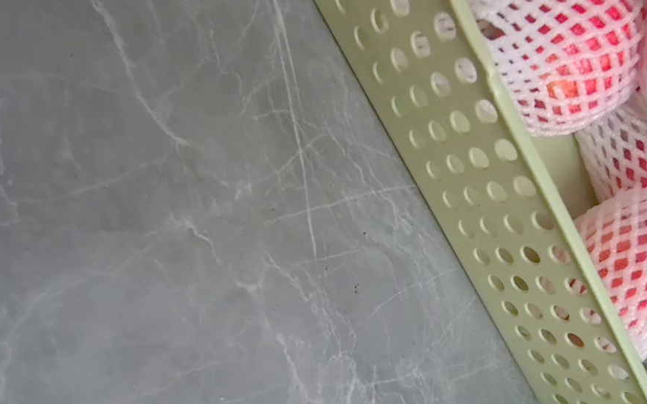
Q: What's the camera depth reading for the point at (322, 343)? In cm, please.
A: 21
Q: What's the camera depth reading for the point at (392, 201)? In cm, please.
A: 24
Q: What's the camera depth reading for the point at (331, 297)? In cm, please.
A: 22
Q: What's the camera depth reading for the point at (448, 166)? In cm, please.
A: 21
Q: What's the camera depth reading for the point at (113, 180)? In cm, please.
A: 19
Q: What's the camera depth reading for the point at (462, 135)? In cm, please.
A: 19
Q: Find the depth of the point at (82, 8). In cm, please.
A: 20
